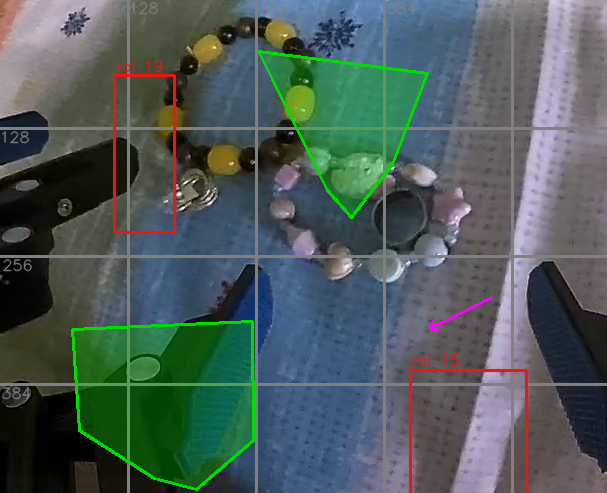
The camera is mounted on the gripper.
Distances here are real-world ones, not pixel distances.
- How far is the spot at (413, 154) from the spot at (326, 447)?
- 106mm
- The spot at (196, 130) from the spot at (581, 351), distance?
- 174mm
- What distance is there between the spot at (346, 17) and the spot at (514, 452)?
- 179mm
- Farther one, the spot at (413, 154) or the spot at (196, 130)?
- the spot at (196, 130)
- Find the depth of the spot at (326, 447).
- 151mm
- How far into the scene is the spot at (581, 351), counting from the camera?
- 78mm
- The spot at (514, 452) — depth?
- 127mm
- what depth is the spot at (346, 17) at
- 186mm
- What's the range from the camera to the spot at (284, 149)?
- 182mm
